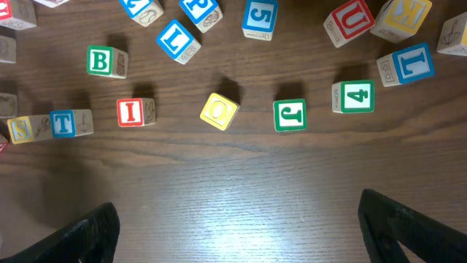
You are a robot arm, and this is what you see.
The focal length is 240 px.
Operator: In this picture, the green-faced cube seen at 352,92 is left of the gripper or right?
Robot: To bring the tool in line with the green-faced cube seen at 352,92, nudge it right.
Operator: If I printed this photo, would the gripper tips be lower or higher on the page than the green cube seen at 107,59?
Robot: In the photo, the gripper tips appear lower than the green cube seen at 107,59.
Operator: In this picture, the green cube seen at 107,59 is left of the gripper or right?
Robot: To bring the tool in line with the green cube seen at 107,59, nudge it left.
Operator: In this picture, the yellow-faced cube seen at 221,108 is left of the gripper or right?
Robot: To bring the tool in line with the yellow-faced cube seen at 221,108, nudge it left.
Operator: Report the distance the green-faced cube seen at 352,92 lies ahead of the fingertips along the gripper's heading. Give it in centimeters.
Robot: Along the tool axis, the green-faced cube seen at 352,92 sits beyond the tool tip by 14.5 cm.
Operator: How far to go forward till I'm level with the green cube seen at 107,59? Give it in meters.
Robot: Looking down the gripper's axis, the fingertips are behind the green cube seen at 107,59 by 0.186 m.
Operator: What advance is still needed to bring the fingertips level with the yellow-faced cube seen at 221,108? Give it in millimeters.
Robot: The forward offset of the yellow-faced cube seen at 221,108 from the gripper's fingertips along the gripper's pointing direction is 155 mm.
